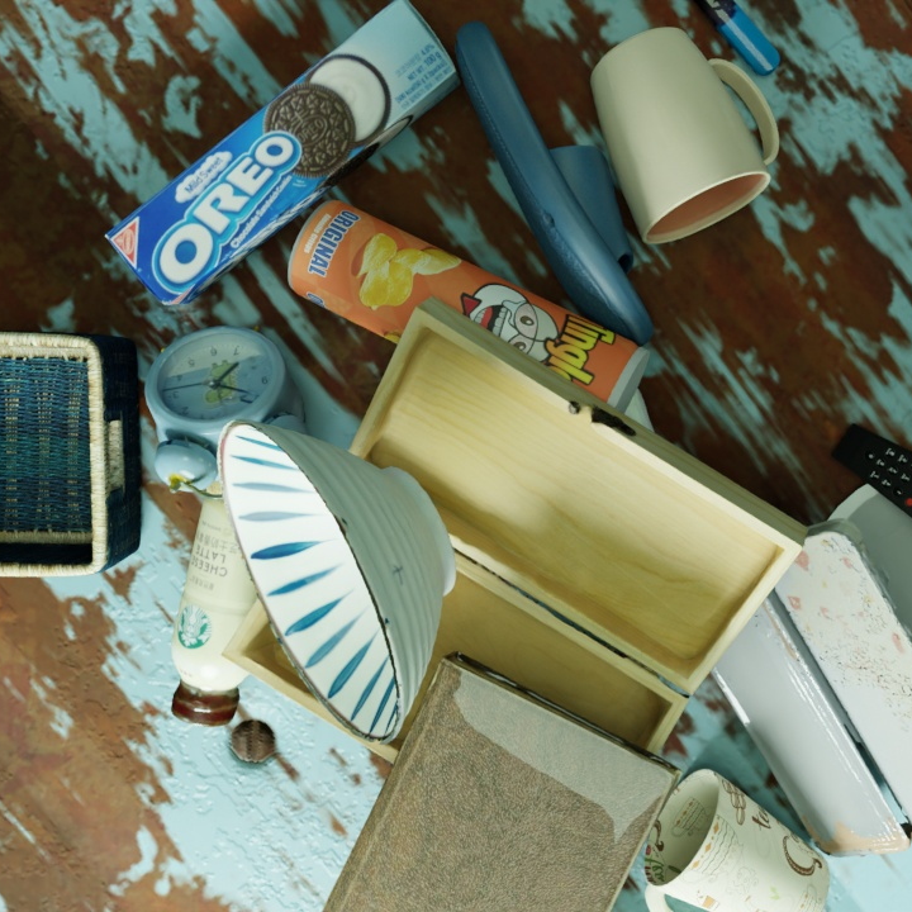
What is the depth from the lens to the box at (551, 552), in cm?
67.6
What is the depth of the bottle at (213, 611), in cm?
73.0
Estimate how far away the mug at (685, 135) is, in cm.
69.3
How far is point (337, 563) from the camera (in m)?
0.561
